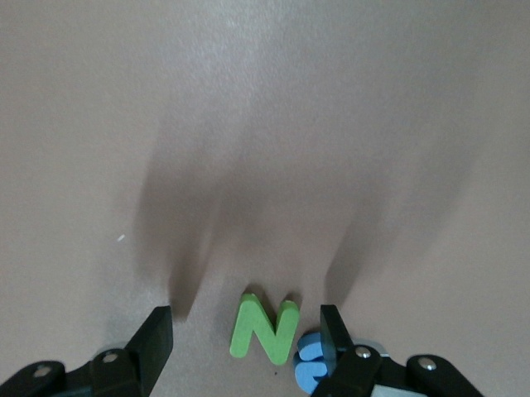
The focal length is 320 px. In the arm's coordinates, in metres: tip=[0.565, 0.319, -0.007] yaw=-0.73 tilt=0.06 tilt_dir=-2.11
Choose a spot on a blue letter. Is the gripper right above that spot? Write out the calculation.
Blue letter: pixel (311, 362)
Where the gripper would land: (245, 316)
Error right in the picture ~ 0.033 m
Error up in the picture ~ -0.022 m
Picture right, in the arm's axes = (cos(yaw), sin(yaw)) = (cos(-0.73), sin(-0.73)) = (0.745, -0.667)
Picture up, in the arm's axes = (-sin(yaw), cos(yaw)) = (0.667, 0.745)
Move = error right * picture right + error up * picture up = 0.033 * (0.745, -0.667) + (-0.022) * (0.667, 0.745) = (0.010, -0.038) m
New position = tip + move = (0.565, 0.319) + (0.010, -0.038) = (0.575, 0.281) m
Length of the move = sqrt(0.010**2 + (-0.038)**2) = 0.039 m
Lined up (within 0.02 m)? 0.039 >= 0.02, so no
